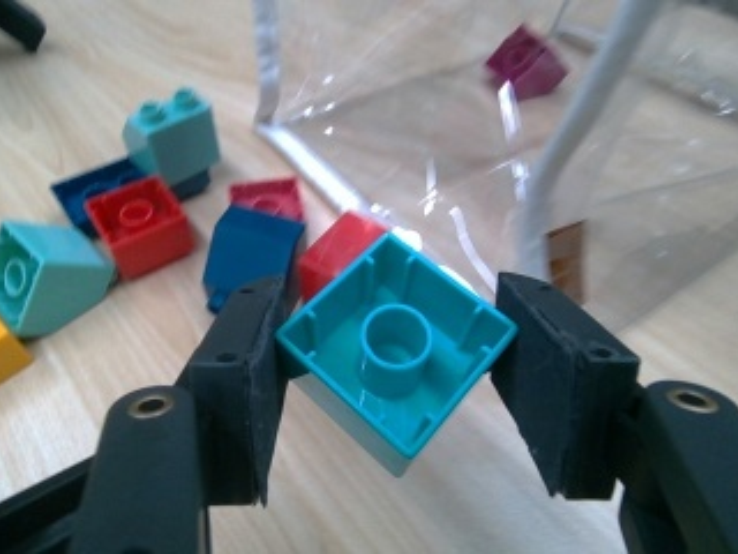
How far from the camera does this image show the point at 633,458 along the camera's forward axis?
6.8cm

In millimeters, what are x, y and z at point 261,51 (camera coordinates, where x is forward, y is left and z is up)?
(239, 52, 108)

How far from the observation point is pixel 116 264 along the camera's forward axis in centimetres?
19.4

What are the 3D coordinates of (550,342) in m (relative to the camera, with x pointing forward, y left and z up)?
(0.078, -0.028, -0.010)

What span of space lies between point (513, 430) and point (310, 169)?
151 mm

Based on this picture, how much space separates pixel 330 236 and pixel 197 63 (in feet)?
0.704

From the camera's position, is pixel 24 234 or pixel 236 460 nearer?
pixel 236 460

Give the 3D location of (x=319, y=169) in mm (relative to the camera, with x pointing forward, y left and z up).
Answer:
(245, 24, 53)

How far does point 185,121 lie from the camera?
8.15 inches

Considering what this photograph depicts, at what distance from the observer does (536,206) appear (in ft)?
0.476

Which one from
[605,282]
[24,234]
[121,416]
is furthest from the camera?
[605,282]

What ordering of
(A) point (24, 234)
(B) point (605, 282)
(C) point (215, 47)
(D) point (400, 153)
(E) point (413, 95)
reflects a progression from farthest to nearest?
1. (C) point (215, 47)
2. (E) point (413, 95)
3. (D) point (400, 153)
4. (B) point (605, 282)
5. (A) point (24, 234)

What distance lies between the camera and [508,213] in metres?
0.240

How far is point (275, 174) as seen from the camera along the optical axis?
25.1 cm

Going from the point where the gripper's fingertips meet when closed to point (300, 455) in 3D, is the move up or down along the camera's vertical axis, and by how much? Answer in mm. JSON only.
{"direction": "down", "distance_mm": 51}

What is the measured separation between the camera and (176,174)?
219 millimetres

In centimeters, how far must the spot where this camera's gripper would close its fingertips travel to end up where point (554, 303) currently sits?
3.7

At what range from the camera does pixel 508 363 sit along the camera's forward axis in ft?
0.305

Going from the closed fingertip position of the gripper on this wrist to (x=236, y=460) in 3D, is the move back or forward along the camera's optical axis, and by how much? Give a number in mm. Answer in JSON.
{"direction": "back", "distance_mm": 41}

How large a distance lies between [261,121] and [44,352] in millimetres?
157

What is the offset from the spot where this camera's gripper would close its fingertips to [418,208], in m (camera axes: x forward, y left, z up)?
(0.126, -0.019, 0.039)

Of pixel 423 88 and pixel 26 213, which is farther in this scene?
pixel 423 88

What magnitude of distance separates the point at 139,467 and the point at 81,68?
34.5cm

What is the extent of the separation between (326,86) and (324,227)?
115mm

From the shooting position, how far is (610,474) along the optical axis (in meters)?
0.074

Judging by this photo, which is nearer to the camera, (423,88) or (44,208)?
(44,208)

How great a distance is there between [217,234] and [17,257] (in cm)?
7.9
